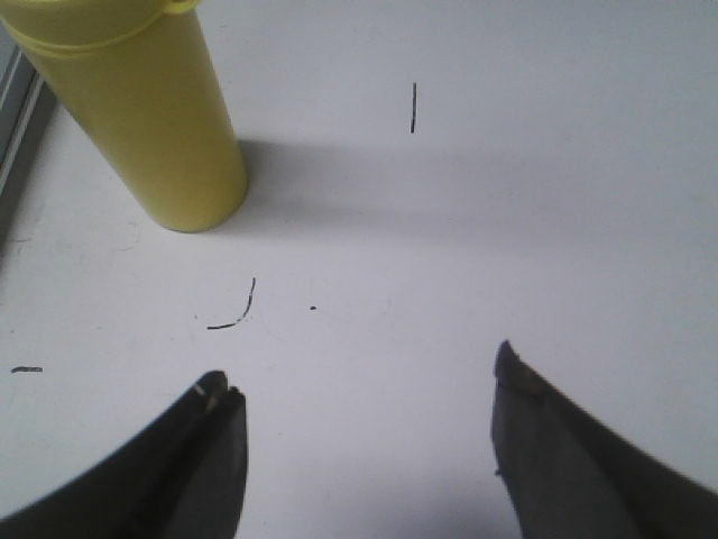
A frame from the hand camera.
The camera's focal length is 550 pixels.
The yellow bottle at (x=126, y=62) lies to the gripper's left.
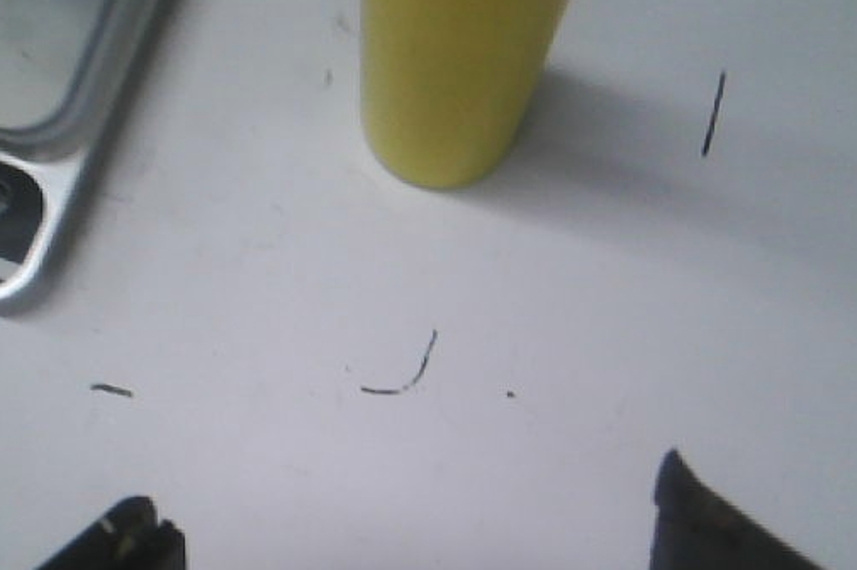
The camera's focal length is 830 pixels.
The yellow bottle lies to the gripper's right.
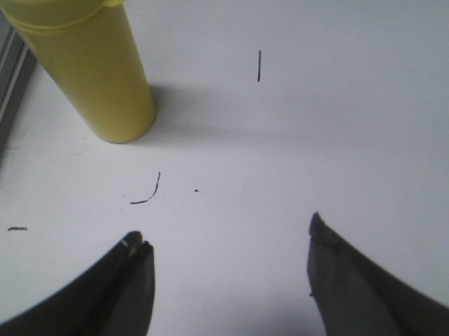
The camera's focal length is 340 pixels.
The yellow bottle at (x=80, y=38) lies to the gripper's left.
